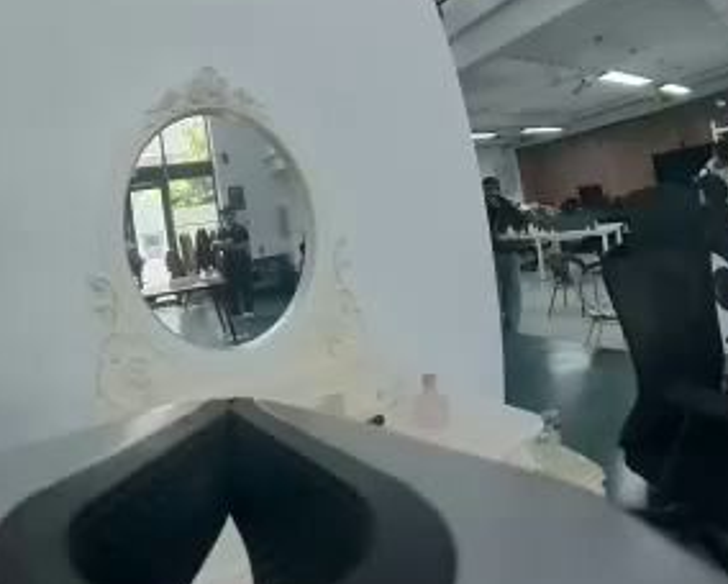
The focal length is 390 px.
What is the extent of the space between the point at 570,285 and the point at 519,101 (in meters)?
2.634

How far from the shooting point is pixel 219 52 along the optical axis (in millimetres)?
752

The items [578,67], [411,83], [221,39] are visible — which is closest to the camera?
[221,39]

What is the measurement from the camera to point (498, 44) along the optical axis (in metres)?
2.727

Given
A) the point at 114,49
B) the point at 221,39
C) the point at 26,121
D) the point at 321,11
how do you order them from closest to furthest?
the point at 26,121 < the point at 114,49 < the point at 221,39 < the point at 321,11

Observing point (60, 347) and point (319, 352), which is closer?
point (60, 347)

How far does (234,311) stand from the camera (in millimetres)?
860

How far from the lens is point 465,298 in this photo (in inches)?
50.75

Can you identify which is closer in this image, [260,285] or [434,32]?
[260,285]

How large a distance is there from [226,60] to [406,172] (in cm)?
59.2

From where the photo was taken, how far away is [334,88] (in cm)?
95.3

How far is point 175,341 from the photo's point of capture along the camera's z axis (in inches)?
30.66

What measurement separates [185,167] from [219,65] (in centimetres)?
26.7

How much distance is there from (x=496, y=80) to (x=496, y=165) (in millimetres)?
2848

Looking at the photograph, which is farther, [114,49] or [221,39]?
[221,39]

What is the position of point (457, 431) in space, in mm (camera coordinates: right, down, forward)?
(199, 288, 841)

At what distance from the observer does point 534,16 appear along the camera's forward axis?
2404 mm

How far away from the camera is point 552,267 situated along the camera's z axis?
5.122m

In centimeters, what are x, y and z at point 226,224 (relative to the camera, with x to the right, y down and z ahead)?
(-30.6, -15.0, 83.4)

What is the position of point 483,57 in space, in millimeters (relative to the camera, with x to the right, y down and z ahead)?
(1087, -1839, 2921)

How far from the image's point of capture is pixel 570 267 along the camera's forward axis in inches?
202.67

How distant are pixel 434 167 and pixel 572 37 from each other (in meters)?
3.139

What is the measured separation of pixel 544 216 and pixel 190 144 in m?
6.400
